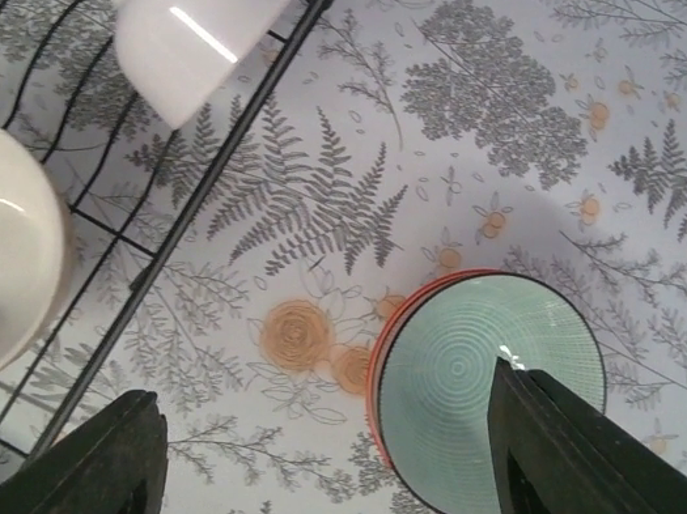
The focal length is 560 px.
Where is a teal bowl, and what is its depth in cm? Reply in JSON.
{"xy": [497, 317], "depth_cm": 29.0}
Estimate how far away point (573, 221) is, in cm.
33.9
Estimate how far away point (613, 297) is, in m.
0.339
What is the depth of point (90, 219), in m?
0.284
